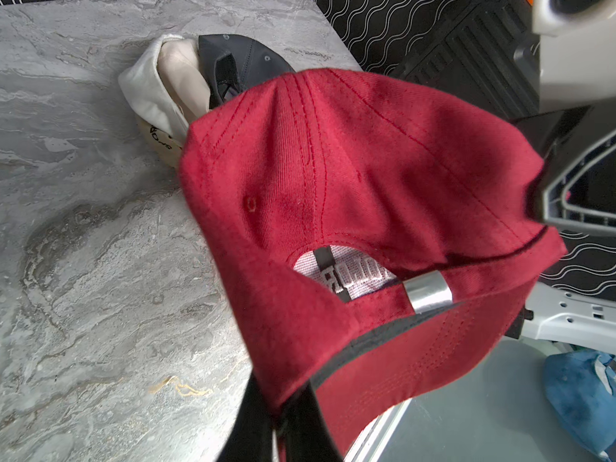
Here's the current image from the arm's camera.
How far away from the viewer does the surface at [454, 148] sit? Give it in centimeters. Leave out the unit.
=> 14
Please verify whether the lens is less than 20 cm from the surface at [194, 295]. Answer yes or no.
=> no
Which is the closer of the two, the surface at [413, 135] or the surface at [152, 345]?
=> surface at [413, 135]
